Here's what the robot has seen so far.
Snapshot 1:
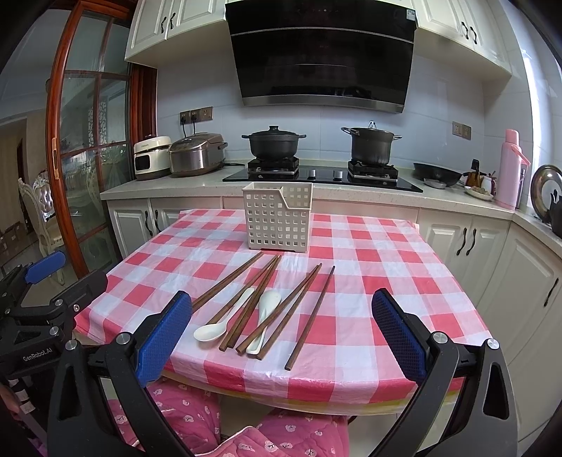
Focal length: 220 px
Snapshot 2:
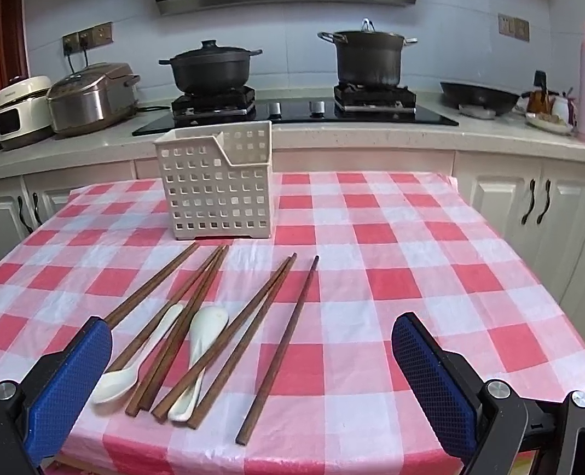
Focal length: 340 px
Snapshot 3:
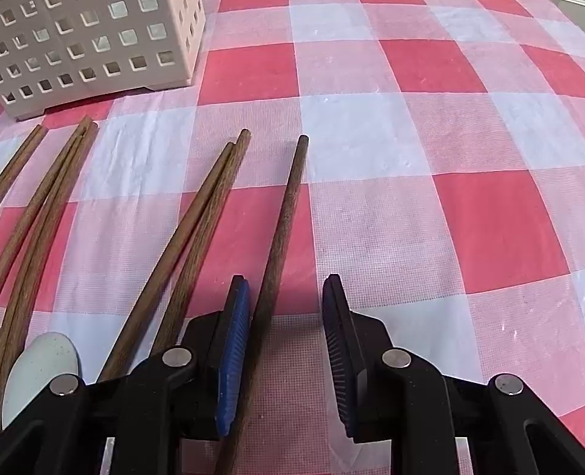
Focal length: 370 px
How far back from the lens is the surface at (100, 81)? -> Its depth is about 185 millimeters.
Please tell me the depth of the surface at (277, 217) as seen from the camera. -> I'd estimate 152 millimeters.
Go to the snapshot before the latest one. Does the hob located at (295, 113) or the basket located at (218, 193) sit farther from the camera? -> the hob
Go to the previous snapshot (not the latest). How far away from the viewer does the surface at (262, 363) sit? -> About 279 millimeters.
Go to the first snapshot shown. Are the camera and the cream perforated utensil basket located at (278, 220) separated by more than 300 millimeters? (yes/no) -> yes
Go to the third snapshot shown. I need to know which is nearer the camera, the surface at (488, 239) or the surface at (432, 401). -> The nearer one is the surface at (432, 401).
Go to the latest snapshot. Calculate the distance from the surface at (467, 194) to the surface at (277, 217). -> The distance is about 85 millimeters.
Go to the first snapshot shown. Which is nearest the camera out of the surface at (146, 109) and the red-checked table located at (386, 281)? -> Should be the red-checked table located at (386, 281).
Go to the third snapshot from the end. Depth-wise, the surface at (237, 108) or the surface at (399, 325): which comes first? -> the surface at (399, 325)
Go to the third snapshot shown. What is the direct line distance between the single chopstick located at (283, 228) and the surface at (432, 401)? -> Roughly 97 millimeters in a straight line.
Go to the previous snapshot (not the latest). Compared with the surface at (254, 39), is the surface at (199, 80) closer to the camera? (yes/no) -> yes
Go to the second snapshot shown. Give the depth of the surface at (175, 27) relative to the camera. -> That's 1033 millimeters.
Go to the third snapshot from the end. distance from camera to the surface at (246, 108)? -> It's 1160 millimeters away.
